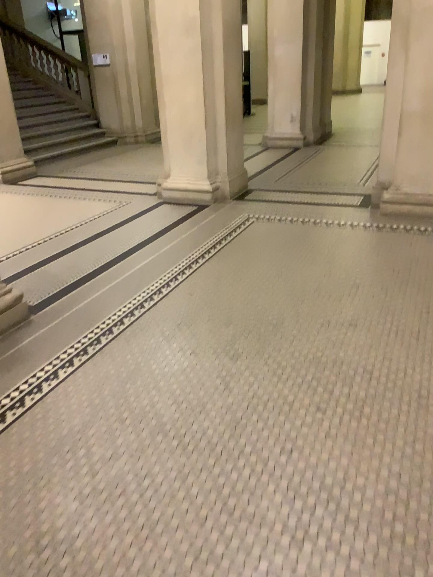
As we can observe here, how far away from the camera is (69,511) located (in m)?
1.80

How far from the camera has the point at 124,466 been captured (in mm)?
1996

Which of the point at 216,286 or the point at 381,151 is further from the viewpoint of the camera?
the point at 381,151

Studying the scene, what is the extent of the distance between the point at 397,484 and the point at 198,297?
1.93 m

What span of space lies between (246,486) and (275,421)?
399mm

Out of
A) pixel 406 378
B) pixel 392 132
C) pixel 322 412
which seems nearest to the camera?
pixel 322 412

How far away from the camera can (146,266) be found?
403 centimetres

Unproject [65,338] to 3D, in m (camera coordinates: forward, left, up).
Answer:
(3.01, 0.94, -0.35)

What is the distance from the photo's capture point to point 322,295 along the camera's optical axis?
3.37m

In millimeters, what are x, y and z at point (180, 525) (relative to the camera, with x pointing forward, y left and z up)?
(1726, 127, -878)

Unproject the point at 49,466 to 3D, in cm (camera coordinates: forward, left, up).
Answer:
(202, 70, -78)

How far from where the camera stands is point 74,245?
4559 mm

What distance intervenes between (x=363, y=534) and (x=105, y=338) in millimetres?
1868

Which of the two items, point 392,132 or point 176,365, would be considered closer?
point 176,365

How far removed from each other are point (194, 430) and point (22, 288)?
213cm

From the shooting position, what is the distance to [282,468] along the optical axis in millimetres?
1946

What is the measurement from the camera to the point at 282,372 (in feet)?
8.41

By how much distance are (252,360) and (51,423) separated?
109cm

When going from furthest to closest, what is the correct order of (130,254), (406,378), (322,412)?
(130,254) > (406,378) > (322,412)

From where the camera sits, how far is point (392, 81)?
4.59m

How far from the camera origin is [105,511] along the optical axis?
1.79m

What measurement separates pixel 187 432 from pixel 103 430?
1.28ft

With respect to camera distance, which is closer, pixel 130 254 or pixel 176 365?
pixel 176 365
